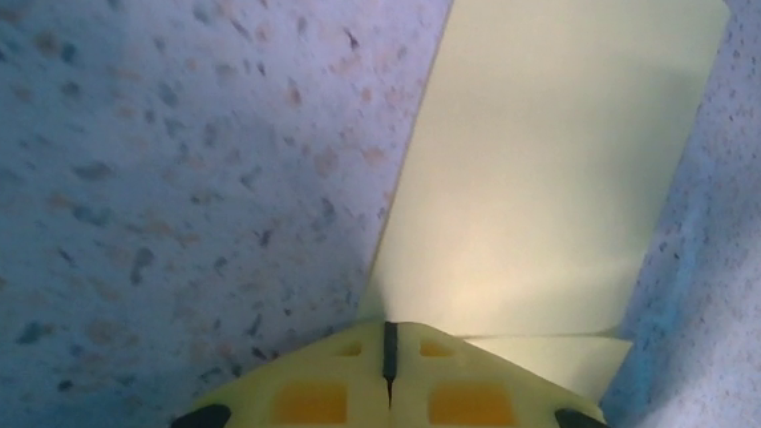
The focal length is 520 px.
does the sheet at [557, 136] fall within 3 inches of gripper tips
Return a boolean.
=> true
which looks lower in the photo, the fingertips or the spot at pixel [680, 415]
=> the spot at pixel [680, 415]
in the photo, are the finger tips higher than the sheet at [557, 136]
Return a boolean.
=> false
